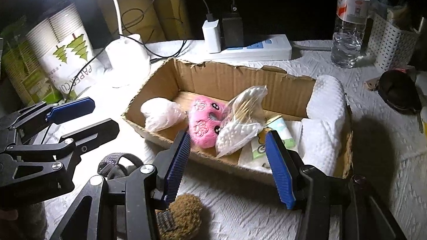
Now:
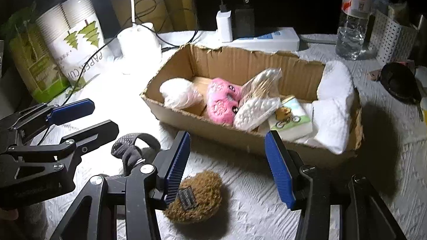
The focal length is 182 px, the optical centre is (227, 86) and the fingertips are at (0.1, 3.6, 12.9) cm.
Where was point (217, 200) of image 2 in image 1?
[197, 224]
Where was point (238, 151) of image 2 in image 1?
[221, 173]
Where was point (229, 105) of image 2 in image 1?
[212, 125]
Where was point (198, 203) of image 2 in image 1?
[177, 226]
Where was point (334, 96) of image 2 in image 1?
[323, 117]
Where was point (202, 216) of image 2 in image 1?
[181, 238]
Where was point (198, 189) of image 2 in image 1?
[177, 213]
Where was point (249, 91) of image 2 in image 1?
[230, 112]
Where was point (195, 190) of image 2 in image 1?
[174, 213]
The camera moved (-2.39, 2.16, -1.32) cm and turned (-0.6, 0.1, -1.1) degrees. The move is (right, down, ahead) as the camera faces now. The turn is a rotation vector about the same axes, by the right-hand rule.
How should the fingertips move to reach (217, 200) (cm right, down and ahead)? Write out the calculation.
Same point in image 1: (197, 224)
Lens distortion: too large to triangulate
Depth ~ 15.7 cm
Right of the camera ~ -1.0 cm
Down from the camera ~ 11.5 cm
From the fingertips = (right, down, depth) - fingertips = (-1.0, 11.5, 15.7) - (0.1, 3.6, 12.9) = (-1.1, 7.9, 2.8) cm
Between the fingers? no
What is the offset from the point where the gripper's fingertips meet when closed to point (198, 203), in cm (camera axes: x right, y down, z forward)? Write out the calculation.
Same point in image 1: (177, 226)
Lens distortion: too large to triangulate
Depth ~ 14.7 cm
Right of the camera ~ -2.8 cm
Down from the camera ~ 11.3 cm
From the fingertips = (right, down, depth) - fingertips = (-2.8, 11.3, 14.7) - (0.1, 3.6, 12.9) = (-2.9, 7.7, 1.8) cm
Between the fingers? no
